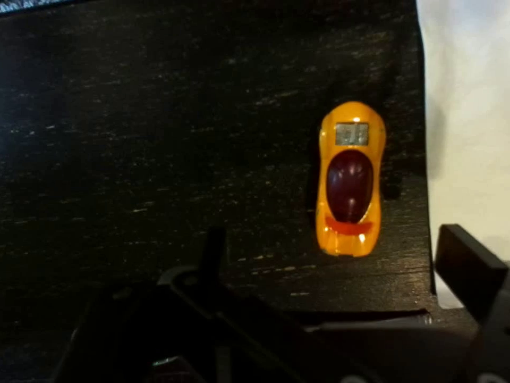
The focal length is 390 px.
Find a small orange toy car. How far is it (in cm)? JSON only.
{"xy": [350, 239], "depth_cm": 17.9}
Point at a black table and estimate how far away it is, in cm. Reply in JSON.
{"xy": [130, 159], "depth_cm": 20.9}
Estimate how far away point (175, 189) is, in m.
0.210
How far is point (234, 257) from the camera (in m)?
0.215
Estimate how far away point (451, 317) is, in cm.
20.9
